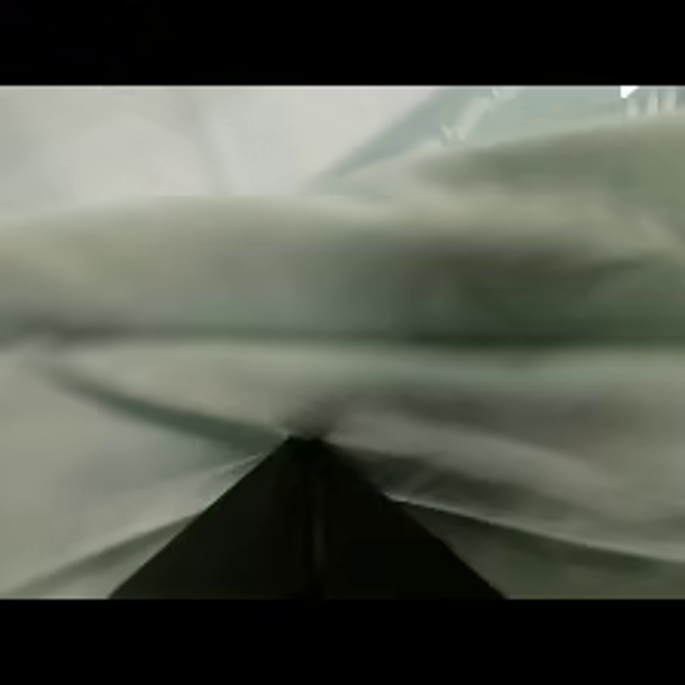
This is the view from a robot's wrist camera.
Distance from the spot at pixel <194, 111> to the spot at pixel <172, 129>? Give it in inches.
roughly 0.4 inches
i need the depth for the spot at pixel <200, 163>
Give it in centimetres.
Estimated at 21.9 centimetres.
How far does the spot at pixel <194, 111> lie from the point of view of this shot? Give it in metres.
It's 0.215 metres away.
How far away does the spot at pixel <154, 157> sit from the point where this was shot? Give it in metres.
Around 0.210 metres.
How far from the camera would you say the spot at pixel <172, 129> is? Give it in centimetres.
Looks like 21.2 centimetres.
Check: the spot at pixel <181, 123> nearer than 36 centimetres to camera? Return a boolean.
true
